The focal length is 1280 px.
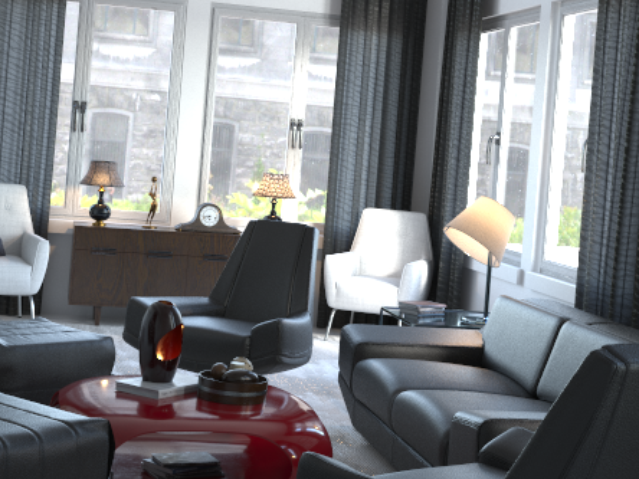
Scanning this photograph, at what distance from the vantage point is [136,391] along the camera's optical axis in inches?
174

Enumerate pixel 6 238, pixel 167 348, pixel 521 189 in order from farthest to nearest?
1. pixel 6 238
2. pixel 521 189
3. pixel 167 348

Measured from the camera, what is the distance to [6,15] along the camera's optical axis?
25.9ft

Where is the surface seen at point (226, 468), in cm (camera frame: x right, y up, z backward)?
(-34, -82, -468)

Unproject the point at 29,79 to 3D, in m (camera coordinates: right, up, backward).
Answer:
(-1.81, 1.00, -7.92)

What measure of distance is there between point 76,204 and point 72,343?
3.25m

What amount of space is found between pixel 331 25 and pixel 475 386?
4120mm

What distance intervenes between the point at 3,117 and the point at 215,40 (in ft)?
4.71

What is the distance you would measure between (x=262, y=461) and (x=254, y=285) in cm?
153

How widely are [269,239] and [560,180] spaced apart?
1.65 meters

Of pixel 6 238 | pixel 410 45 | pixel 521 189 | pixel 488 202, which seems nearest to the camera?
pixel 488 202

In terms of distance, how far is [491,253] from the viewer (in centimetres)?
614

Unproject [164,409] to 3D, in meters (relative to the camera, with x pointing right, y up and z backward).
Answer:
(-0.51, -0.56, -4.25)

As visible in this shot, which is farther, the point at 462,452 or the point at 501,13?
the point at 501,13

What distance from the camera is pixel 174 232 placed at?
7.86 meters

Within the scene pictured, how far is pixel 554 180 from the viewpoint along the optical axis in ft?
22.5

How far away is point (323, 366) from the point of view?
23.1ft

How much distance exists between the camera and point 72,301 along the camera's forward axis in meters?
7.77

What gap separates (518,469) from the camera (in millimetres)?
2831

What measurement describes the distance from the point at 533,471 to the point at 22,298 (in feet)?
18.9

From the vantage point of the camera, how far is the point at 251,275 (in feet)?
20.4

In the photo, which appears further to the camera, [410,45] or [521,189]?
[410,45]

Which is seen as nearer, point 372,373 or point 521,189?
point 372,373
